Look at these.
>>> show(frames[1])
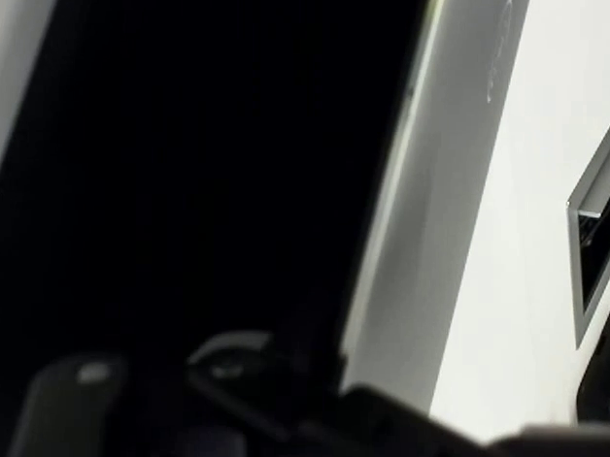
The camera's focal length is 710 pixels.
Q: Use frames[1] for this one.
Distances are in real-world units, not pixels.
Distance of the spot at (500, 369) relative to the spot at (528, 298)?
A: 2.2in
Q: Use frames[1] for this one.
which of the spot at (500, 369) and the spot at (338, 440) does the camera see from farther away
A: The spot at (500, 369)
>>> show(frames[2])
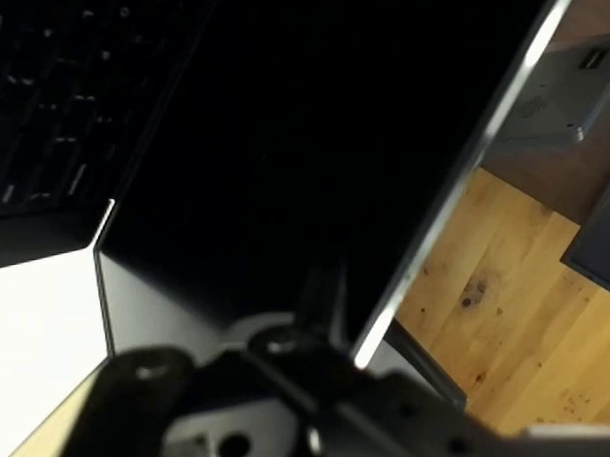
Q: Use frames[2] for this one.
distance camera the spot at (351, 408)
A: 3.6in
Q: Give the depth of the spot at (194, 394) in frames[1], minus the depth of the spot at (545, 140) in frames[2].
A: -18.6in
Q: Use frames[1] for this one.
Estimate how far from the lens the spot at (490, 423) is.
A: 18.9in
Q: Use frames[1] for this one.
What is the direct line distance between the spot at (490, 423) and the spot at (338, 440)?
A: 16.5in
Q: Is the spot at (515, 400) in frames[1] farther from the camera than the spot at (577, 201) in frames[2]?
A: Nope
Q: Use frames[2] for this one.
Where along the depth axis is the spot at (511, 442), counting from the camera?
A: 3.2in
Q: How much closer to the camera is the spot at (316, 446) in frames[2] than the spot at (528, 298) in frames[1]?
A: 15.5in
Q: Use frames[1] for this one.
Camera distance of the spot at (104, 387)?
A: 4.2in
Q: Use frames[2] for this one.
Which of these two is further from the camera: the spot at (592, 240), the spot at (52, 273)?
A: The spot at (592, 240)
